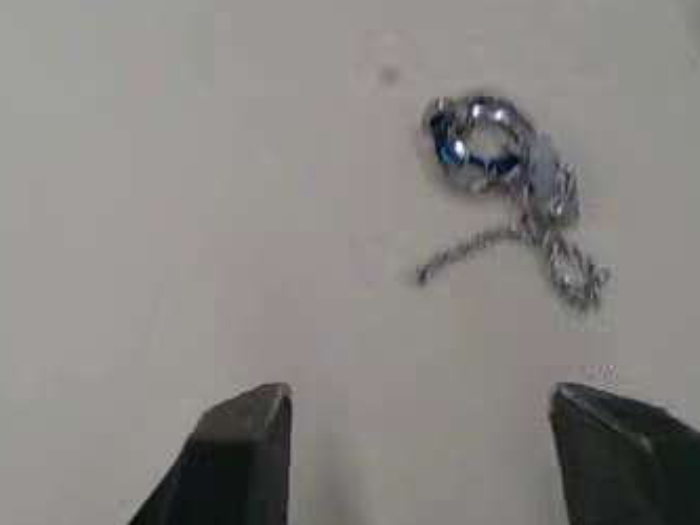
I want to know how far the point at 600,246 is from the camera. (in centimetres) 16.7
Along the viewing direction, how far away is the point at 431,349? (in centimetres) 15.6
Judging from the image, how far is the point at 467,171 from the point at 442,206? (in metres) 0.009
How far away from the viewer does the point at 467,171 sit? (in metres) 0.170
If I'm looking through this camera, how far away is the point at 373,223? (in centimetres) 16.9
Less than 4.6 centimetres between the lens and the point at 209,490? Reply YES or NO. NO
